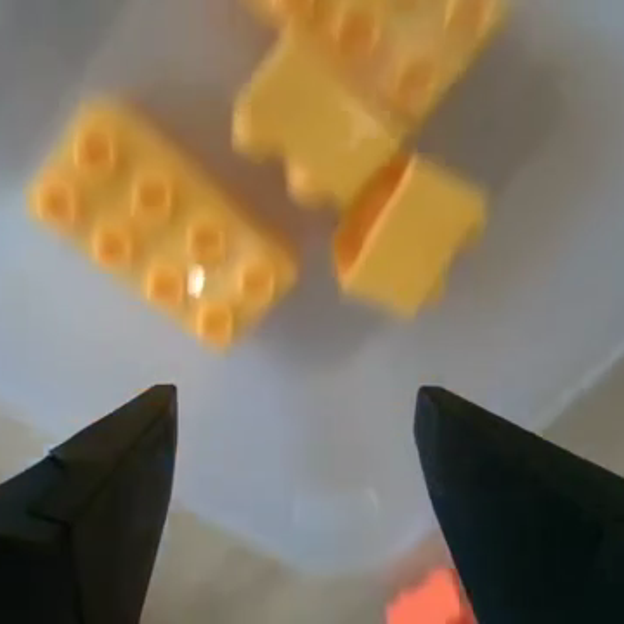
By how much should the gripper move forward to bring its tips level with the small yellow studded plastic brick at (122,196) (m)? 0.038 m.
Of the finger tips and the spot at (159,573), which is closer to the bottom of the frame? The spot at (159,573).
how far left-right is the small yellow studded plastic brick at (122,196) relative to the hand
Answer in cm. Left: 4.2 cm.
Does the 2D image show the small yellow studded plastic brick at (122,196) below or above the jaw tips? Above.
